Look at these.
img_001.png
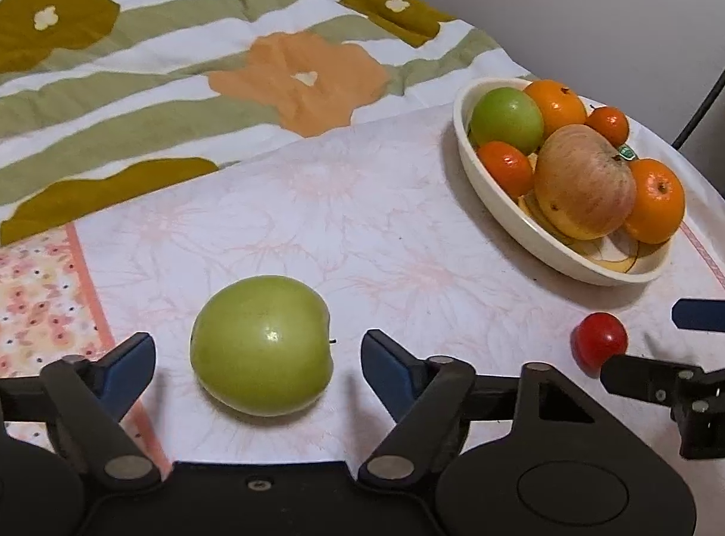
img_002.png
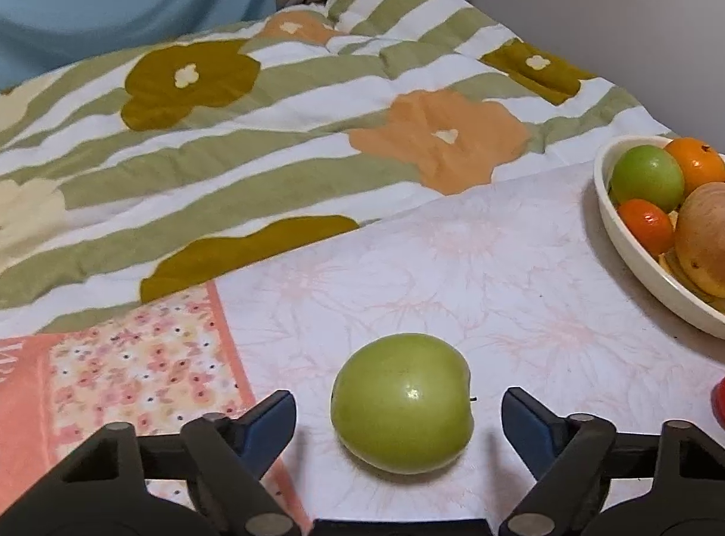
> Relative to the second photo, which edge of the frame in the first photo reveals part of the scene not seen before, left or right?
right
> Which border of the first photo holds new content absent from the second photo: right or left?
right
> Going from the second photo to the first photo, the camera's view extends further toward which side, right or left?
right
